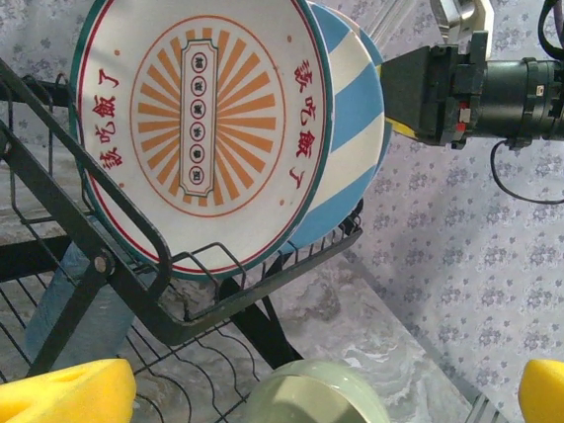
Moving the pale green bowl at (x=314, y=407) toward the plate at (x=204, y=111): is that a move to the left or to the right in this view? left
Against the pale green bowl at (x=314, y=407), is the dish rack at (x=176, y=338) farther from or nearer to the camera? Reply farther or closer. closer
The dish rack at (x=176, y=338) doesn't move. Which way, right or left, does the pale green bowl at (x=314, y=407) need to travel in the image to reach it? left
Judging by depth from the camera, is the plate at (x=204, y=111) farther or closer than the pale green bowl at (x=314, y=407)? closer
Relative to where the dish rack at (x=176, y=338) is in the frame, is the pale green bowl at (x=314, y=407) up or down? down
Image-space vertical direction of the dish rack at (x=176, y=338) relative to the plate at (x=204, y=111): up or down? down
